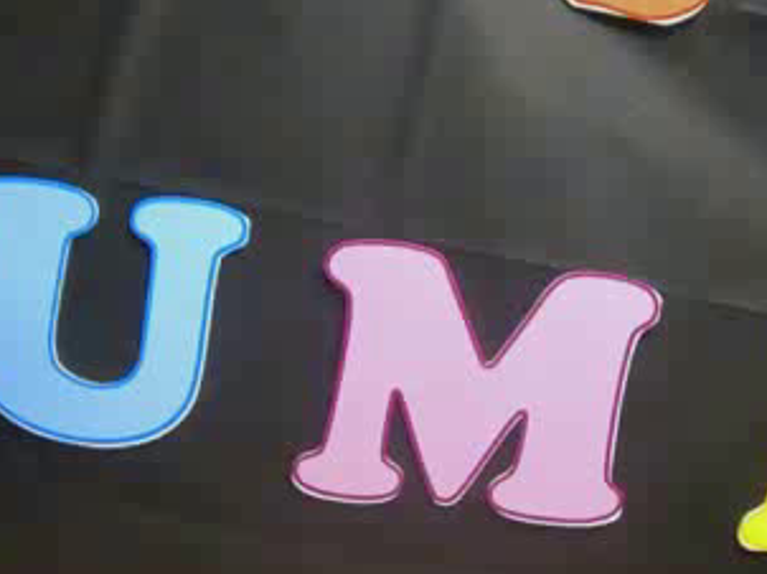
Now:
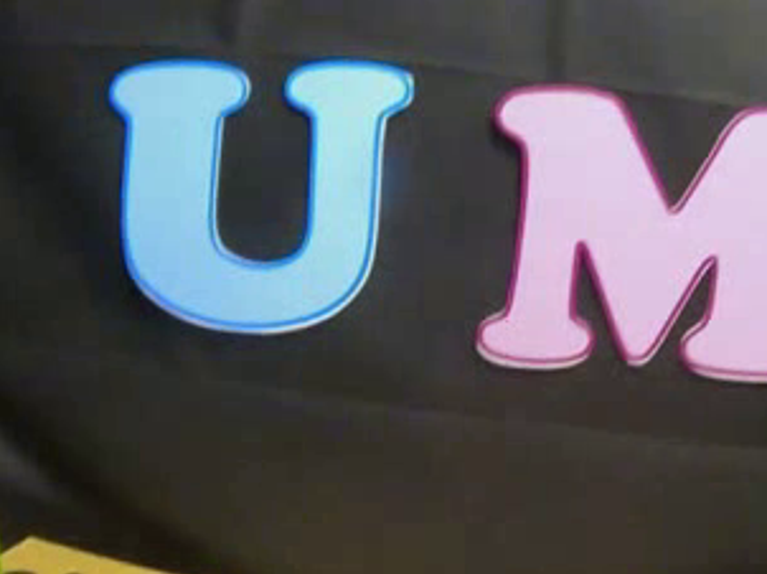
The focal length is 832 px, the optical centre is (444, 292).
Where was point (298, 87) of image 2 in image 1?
[143, 218]
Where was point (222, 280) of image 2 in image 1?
[56, 394]
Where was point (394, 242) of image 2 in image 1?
[220, 375]
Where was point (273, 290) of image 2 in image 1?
[102, 409]
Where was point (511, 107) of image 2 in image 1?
[340, 257]
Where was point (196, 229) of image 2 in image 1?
[36, 344]
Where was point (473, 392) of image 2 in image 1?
[287, 518]
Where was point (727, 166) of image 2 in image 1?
[543, 327]
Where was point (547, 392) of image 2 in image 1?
[358, 524]
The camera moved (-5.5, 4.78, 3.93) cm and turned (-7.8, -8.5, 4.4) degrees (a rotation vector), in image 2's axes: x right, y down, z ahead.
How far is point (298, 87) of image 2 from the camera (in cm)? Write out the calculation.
Same point in image 1: (143, 218)
Lens distortion: too large to triangulate
Depth ≈ 82.6 cm
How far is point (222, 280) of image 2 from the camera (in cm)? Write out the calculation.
Same point in image 1: (56, 394)
Lens distortion: too large to triangulate
Depth ≈ 87.2 cm
